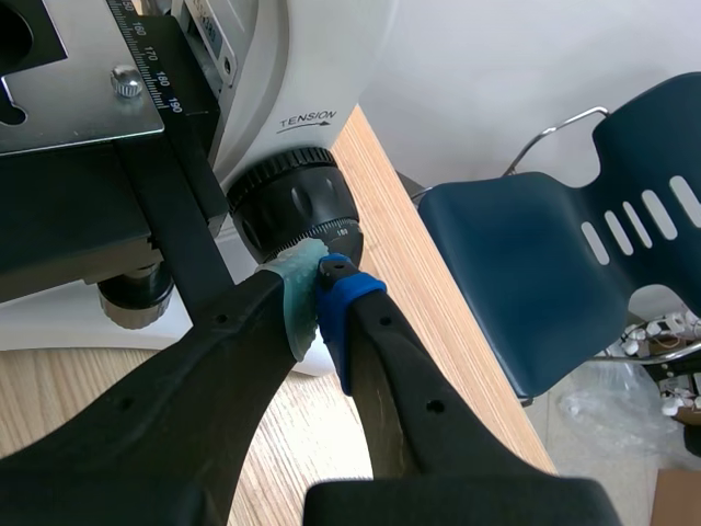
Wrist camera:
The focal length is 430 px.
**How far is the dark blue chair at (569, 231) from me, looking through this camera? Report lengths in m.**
about 1.001 m

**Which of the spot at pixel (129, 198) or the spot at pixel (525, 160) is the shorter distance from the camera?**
the spot at pixel (129, 198)

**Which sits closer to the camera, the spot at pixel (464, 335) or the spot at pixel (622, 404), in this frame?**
the spot at pixel (464, 335)

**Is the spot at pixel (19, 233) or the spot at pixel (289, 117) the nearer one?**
the spot at pixel (19, 233)

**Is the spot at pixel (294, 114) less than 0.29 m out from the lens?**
yes

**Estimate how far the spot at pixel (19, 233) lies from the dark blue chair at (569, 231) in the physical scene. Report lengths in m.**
about 1.071 m

